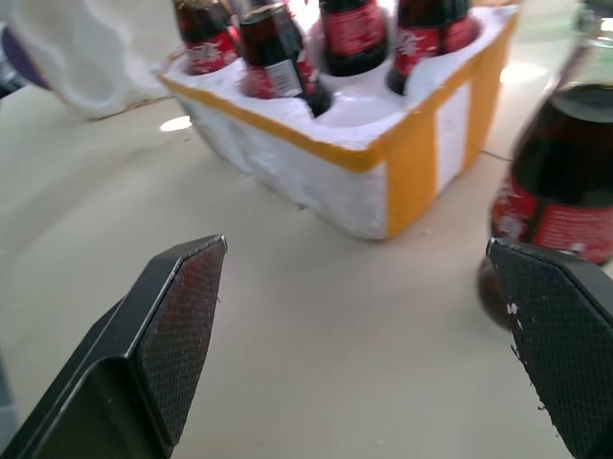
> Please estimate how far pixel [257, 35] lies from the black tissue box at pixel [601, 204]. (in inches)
No black tissue box in view, so I can't say.
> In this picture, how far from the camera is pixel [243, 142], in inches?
12.1 in
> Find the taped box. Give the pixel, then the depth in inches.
[287, 151], 10.0 in
